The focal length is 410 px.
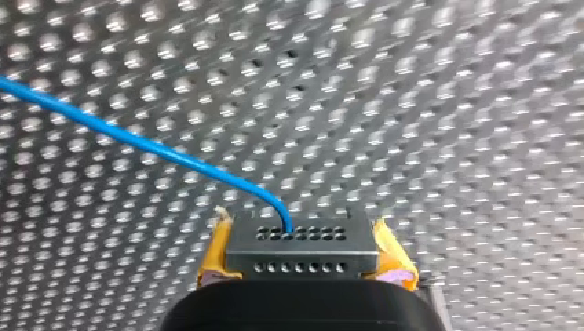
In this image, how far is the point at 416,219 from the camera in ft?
0.928

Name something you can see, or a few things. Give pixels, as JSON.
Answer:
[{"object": "blue cable", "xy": [138, 142]}]

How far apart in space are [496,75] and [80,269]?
12.66 inches

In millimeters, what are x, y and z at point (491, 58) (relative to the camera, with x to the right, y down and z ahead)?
(103, -62, 217)

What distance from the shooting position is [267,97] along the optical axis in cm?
23.4

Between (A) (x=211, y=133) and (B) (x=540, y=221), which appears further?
(B) (x=540, y=221)

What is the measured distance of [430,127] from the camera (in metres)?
0.242

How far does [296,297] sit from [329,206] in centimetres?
19.9

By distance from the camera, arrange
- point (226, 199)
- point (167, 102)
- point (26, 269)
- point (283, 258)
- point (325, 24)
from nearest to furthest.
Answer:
point (283, 258)
point (325, 24)
point (167, 102)
point (226, 199)
point (26, 269)

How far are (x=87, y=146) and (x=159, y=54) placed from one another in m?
0.082

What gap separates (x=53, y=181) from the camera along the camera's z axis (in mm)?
276

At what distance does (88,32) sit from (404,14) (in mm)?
162

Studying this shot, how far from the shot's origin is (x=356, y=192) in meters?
0.273

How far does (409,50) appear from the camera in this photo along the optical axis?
8.50 inches

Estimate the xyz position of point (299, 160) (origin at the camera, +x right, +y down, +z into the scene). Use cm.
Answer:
(0.4, -1.0, 25.9)

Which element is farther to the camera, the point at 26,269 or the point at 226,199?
the point at 26,269

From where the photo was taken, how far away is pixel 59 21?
8.44 inches

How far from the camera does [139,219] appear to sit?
11.52 inches
